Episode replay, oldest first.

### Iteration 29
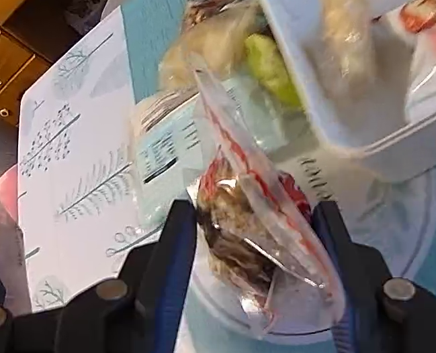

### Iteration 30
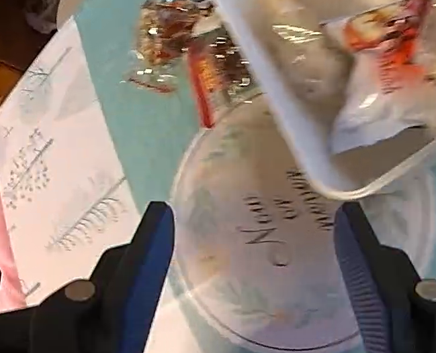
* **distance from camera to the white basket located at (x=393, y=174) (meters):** 0.17
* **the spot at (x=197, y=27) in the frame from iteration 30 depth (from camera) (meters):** 0.30
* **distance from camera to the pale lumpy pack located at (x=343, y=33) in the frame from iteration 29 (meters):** 0.24
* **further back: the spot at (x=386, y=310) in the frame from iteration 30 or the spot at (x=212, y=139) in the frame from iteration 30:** spot at (x=212, y=139) in the frame from iteration 30
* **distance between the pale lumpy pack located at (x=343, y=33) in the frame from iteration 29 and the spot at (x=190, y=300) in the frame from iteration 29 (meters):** 0.23
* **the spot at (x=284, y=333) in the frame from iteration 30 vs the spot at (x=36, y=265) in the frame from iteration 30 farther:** spot at (x=36, y=265) in the frame from iteration 30
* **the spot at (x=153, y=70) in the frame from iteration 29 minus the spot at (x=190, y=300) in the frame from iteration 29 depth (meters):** 0.12
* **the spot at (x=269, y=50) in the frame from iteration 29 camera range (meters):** 0.28
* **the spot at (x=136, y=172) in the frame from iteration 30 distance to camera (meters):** 0.37
